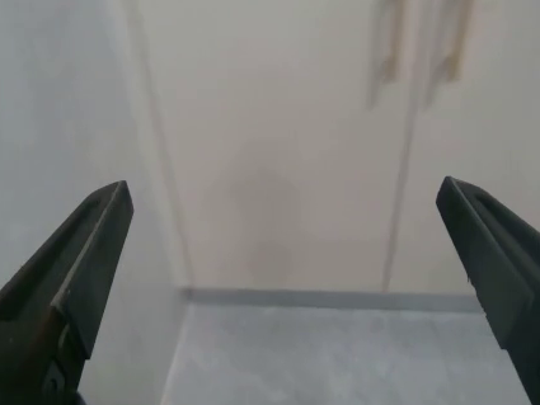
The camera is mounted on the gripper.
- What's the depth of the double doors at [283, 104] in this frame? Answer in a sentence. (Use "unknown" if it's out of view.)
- Measured from the camera, the double doors at [283, 104] are 64.7 cm away.
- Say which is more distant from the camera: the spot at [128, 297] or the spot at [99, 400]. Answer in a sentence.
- Measured from the camera, the farther of the spot at [128, 297] and the spot at [99, 400] is the spot at [128, 297].
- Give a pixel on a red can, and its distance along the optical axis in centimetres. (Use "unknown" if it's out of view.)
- unknown
